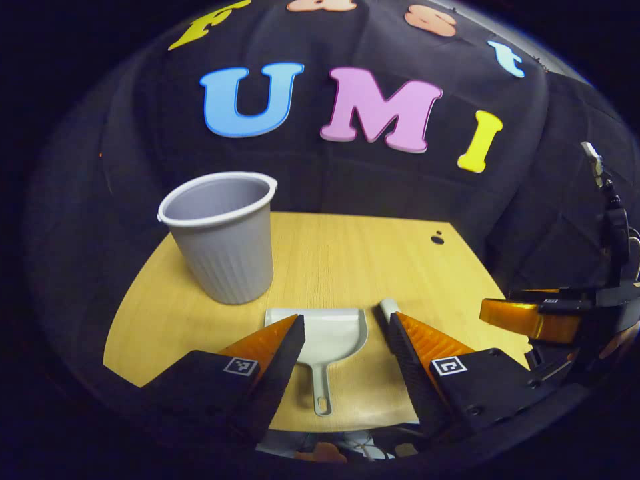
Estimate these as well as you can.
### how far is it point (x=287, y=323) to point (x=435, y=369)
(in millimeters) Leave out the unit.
98

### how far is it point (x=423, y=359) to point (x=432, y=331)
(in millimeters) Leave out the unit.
30

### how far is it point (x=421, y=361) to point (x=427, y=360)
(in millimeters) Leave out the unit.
3

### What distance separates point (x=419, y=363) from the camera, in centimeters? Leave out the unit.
7

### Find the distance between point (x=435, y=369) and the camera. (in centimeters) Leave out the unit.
6

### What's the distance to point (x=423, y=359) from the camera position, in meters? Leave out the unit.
0.07

